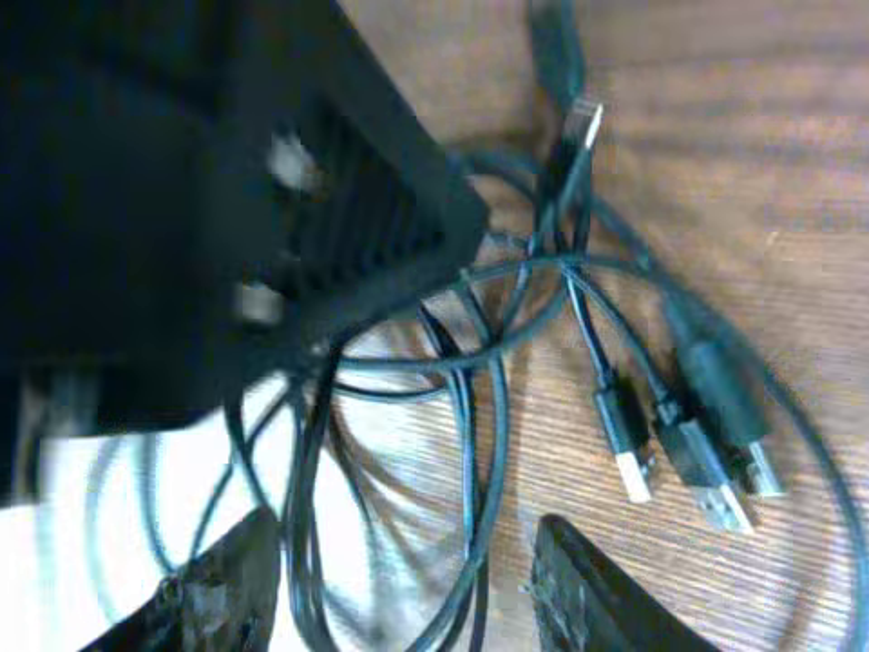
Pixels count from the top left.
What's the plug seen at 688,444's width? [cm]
1.2 cm
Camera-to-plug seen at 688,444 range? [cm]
14.1 cm
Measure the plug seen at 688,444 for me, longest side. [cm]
3.7 cm
